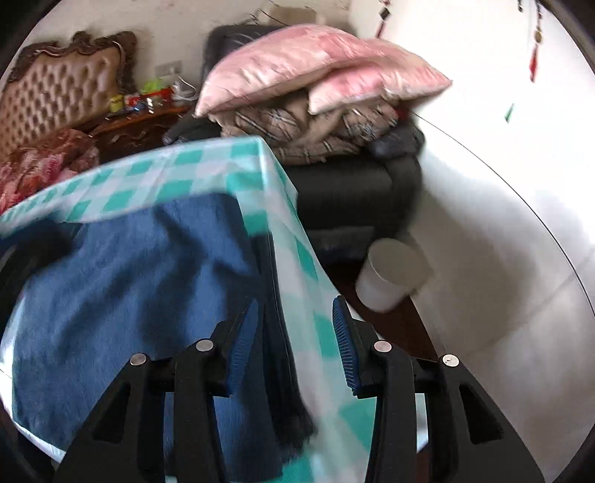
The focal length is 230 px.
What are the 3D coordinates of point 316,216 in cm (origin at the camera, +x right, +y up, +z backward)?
(5.5, 9.9, -72.8)

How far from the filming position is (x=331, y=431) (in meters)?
0.131

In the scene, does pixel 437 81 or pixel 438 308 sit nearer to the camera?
pixel 437 81

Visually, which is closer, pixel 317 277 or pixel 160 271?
pixel 160 271

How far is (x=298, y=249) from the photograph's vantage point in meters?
0.292

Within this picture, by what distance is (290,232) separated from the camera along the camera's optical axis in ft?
0.946

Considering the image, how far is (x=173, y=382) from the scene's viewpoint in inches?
2.39

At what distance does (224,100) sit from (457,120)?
72.3 cm

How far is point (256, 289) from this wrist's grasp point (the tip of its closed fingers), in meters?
0.042

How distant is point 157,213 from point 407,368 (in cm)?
22.3

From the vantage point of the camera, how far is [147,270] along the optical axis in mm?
152

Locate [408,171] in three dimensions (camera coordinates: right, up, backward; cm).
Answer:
(38.9, 27.1, -72.2)

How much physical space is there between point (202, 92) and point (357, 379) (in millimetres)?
755

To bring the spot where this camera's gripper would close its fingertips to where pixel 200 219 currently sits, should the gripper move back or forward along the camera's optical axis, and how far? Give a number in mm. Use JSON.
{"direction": "forward", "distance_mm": 49}

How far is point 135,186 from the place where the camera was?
315mm

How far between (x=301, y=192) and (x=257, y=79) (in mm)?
361

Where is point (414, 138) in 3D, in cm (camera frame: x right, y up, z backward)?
(41.1, 38.9, -67.8)

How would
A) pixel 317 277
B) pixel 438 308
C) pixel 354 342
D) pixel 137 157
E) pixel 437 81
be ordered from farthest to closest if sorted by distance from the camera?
pixel 438 308, pixel 437 81, pixel 137 157, pixel 317 277, pixel 354 342

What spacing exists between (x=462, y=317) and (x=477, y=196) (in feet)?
1.359

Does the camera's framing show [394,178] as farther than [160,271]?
Yes

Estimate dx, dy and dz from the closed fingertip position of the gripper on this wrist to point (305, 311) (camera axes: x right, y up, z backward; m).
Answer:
(0.005, -0.023, -0.078)

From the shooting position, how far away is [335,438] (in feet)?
0.418

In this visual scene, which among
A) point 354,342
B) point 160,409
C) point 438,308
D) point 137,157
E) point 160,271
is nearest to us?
point 160,409

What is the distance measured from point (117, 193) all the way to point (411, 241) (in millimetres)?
989

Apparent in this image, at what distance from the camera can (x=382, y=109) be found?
614mm

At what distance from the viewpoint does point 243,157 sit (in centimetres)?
37.8

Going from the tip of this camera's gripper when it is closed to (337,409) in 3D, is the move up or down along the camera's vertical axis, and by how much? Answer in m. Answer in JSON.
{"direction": "down", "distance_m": 0.105}
